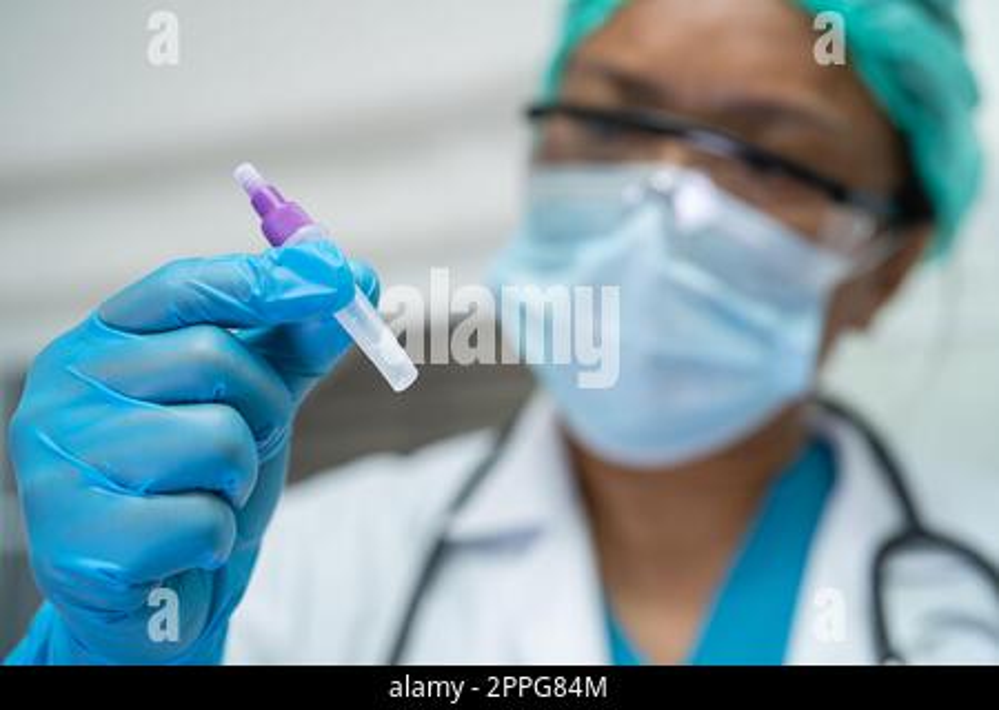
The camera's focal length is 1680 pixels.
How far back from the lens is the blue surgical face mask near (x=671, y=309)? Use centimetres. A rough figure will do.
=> Approximately 57 cm.
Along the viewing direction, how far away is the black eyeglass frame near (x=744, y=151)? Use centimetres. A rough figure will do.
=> Somewhere near 57 cm.
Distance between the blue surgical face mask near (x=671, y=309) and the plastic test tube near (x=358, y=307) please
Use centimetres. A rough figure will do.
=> They're about 17 cm apart.
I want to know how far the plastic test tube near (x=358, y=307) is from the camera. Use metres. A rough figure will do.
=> Estimated at 0.42 m.
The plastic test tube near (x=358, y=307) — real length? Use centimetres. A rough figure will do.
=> close to 7 cm
